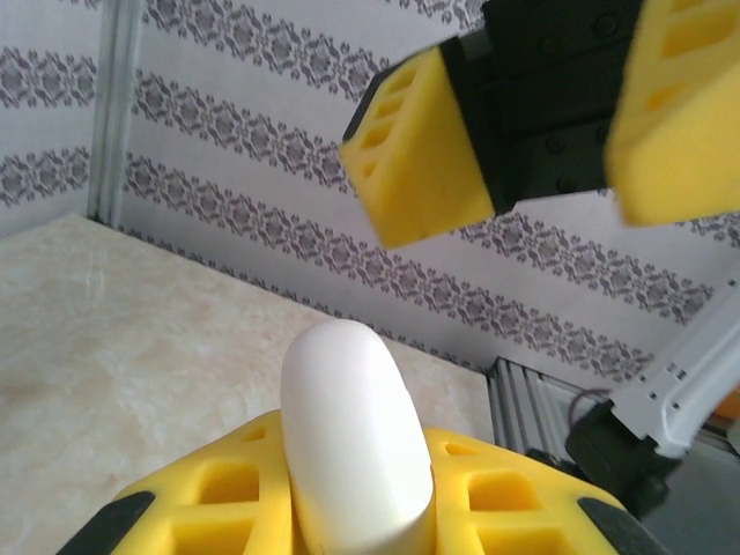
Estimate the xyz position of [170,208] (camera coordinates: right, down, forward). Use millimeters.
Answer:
(-329, -125, 778)

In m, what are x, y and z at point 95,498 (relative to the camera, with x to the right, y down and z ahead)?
(-0.209, 0.170, 0.352)

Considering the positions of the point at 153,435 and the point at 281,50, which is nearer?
the point at 153,435

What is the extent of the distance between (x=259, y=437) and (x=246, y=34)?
27.76 inches

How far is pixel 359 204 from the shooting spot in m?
0.72

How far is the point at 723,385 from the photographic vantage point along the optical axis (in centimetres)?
37.4

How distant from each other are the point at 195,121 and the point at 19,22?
0.777 feet

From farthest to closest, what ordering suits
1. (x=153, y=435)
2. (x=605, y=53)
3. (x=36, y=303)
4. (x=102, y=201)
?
1. (x=102, y=201)
2. (x=36, y=303)
3. (x=153, y=435)
4. (x=605, y=53)

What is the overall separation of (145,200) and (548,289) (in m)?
0.69

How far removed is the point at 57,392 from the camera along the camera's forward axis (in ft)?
1.39

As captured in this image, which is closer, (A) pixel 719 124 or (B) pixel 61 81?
(A) pixel 719 124

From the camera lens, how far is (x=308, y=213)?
73.9 cm

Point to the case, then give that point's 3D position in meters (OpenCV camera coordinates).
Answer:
(353, 434), at (-0.001, 0.022, 0.064)

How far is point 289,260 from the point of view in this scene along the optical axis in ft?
2.54

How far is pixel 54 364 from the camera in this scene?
0.45m

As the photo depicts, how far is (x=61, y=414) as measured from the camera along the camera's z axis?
0.41 m

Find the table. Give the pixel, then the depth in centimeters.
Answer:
(140, 383), 46.8 centimeters

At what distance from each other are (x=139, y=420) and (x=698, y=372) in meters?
0.50

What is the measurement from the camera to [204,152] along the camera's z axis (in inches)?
28.76
